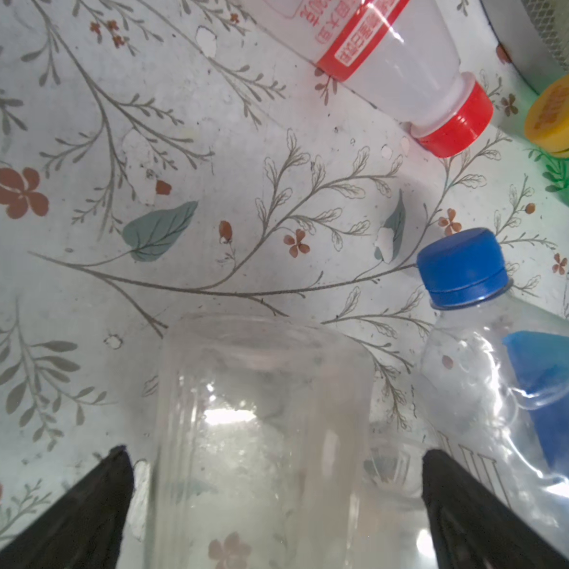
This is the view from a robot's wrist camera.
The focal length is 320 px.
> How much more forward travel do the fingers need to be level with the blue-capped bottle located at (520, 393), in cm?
approx. 2.3 cm
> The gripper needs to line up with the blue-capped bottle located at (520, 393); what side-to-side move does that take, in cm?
right: 8.3 cm
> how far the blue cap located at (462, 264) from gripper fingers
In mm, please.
approx. 93 mm
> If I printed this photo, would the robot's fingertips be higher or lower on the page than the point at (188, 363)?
lower
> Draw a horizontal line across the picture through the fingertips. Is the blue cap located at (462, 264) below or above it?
above
